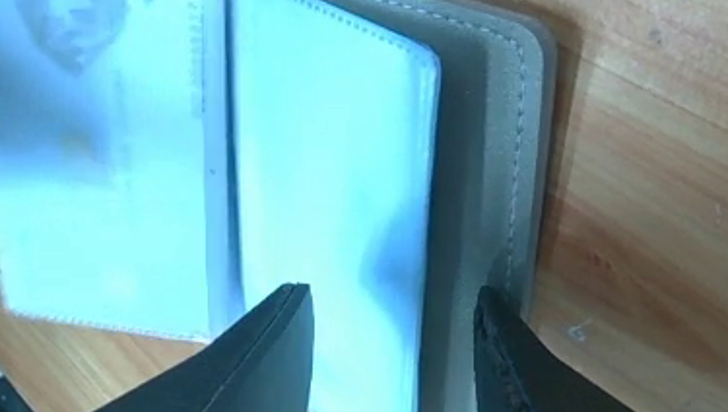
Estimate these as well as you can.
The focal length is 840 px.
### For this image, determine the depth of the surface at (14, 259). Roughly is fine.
Around 19 cm

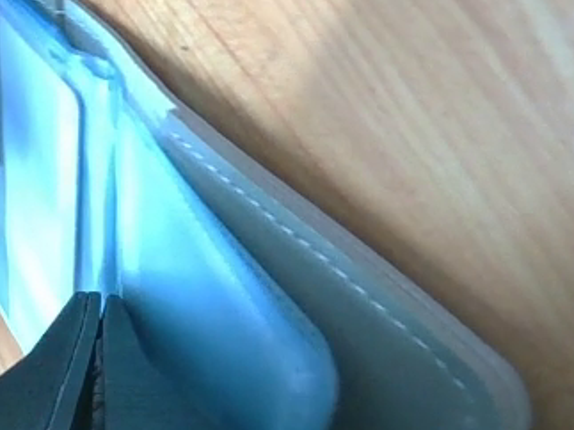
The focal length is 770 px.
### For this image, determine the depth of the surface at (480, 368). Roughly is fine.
Around 8 cm

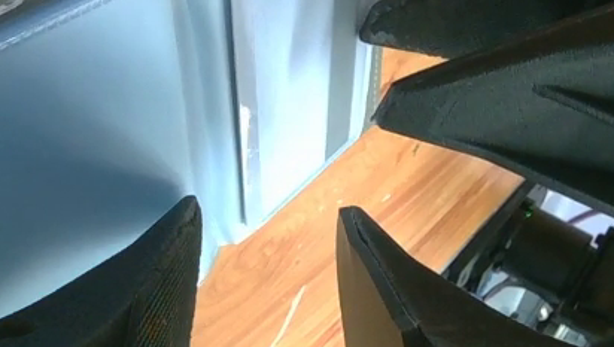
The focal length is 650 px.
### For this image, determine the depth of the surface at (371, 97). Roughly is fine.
Around 22 cm

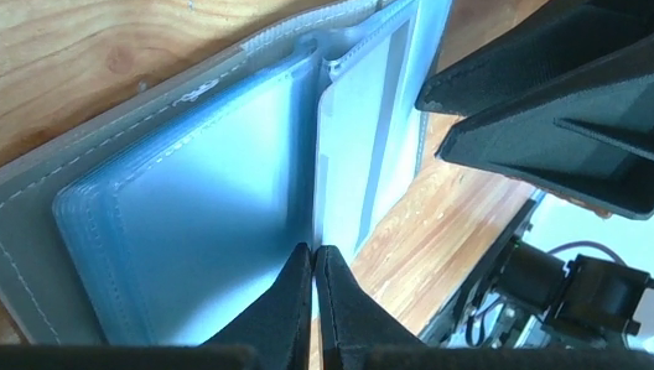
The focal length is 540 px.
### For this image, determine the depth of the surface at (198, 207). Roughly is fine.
Around 11 cm

